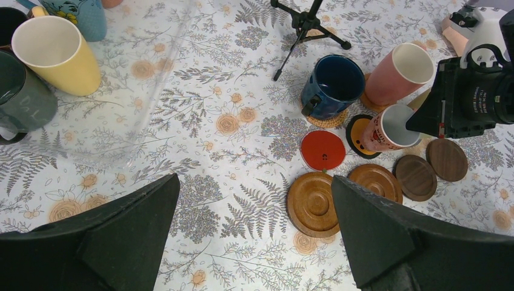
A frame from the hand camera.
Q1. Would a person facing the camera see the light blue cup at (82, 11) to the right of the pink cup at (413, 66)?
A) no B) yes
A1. B)

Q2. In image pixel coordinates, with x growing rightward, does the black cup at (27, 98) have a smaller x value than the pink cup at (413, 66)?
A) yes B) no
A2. A)

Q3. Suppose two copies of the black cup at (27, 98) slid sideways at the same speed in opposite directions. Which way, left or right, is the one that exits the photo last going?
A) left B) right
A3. B)

